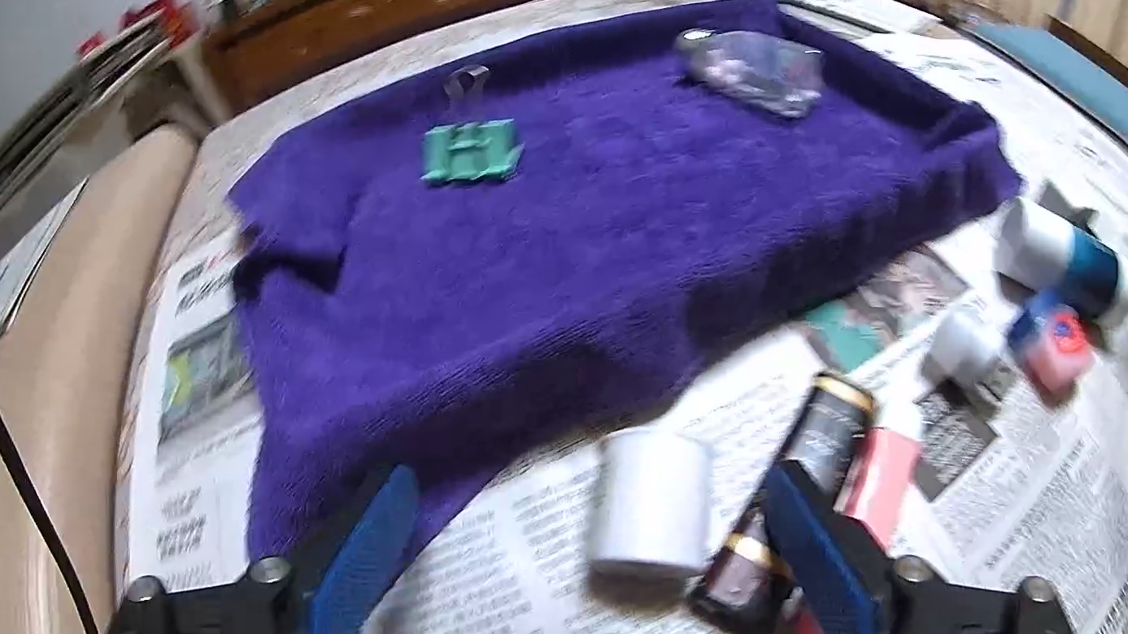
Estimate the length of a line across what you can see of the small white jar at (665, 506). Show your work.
True size ≈ 2.9 cm
Edges: (590, 497), (712, 513)
Size in pixels = √((712 - 590)² + (513 - 497)²) = 123 px
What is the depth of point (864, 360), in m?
0.150
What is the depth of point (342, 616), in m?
0.067
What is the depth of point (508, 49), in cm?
25.6
